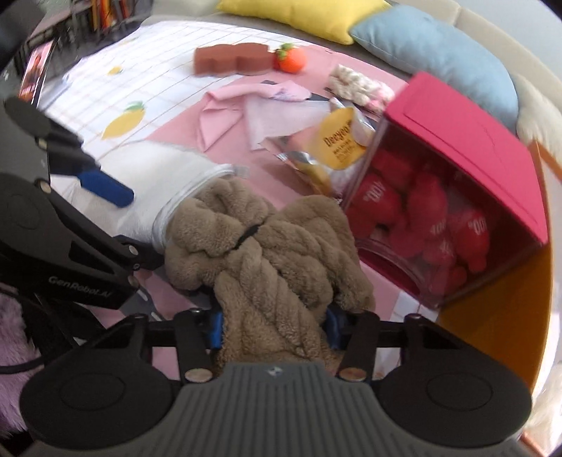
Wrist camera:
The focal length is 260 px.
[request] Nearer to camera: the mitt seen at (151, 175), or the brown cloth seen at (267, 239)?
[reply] The brown cloth.
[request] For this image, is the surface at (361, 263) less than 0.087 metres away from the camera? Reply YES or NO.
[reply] NO.
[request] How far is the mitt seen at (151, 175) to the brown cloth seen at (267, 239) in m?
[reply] 0.130 metres.
